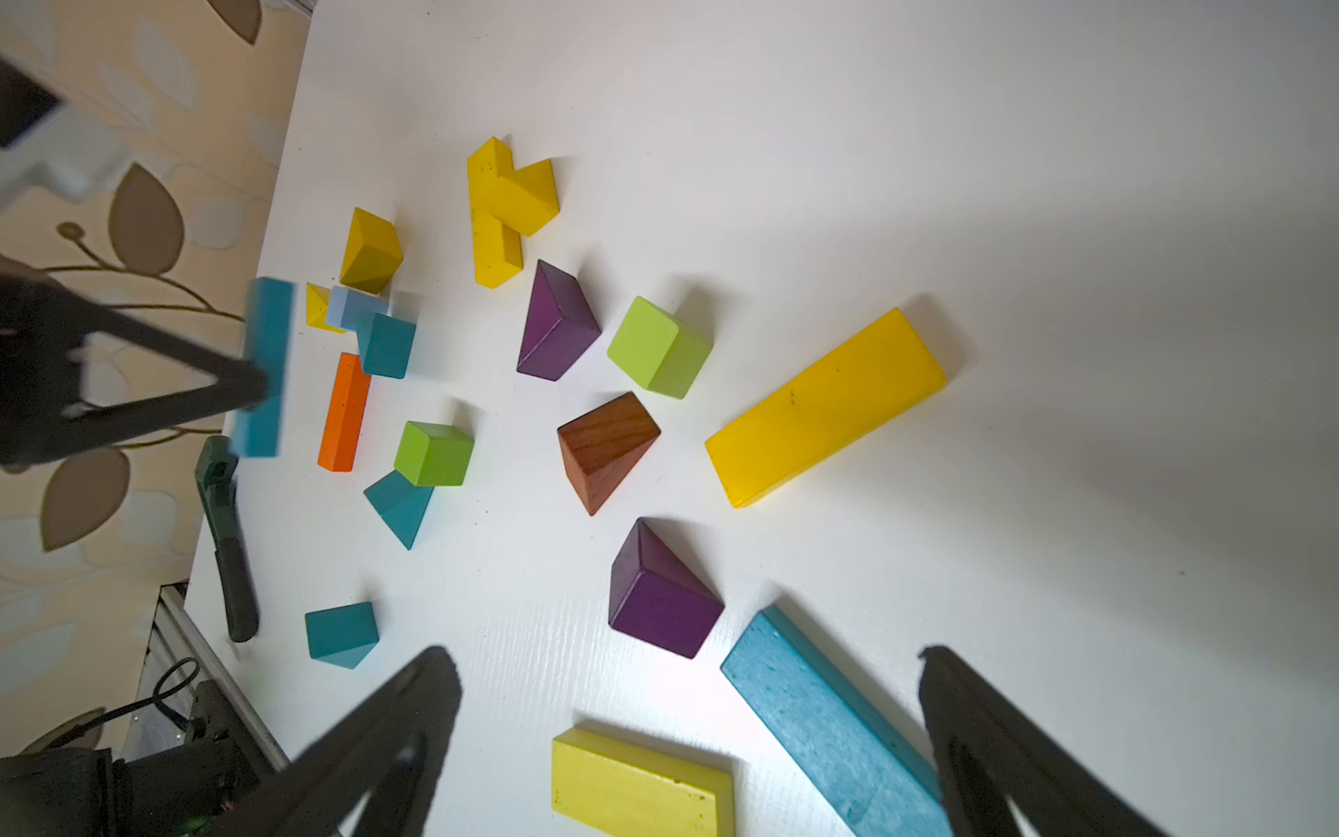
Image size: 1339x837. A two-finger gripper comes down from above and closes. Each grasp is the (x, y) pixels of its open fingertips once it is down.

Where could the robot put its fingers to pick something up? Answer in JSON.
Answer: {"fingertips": [[633, 648], [685, 529]]}

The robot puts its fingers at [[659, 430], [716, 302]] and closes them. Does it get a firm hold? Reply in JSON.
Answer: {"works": true}

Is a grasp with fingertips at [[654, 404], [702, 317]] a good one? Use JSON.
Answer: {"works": true}

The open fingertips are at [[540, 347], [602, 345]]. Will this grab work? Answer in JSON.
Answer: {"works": true}

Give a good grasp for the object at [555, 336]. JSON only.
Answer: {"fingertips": [[556, 407], [583, 248]]}

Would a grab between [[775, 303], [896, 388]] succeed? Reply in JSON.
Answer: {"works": false, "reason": "finger_hits_object"}

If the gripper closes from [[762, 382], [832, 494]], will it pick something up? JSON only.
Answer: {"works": true}

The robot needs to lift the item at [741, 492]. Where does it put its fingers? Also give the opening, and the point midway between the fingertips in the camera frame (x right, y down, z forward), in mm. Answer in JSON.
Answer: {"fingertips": [[786, 363], [854, 481]], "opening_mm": 52, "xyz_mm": [55, 3, 187]}

